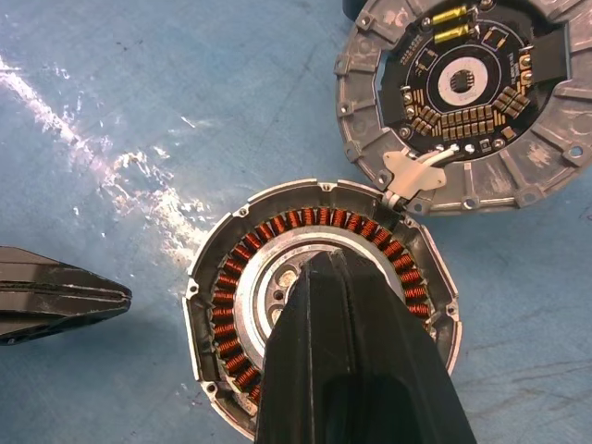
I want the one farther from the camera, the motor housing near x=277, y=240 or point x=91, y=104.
It would be point x=91, y=104.
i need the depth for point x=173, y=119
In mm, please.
The depth is 209 mm.
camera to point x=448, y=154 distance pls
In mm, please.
130 mm or so.
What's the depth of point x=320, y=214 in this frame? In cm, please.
About 14.7 cm from the camera.
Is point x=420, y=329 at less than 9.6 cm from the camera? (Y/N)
Y
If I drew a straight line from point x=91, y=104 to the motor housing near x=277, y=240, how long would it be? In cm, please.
Looks like 16.1 cm.
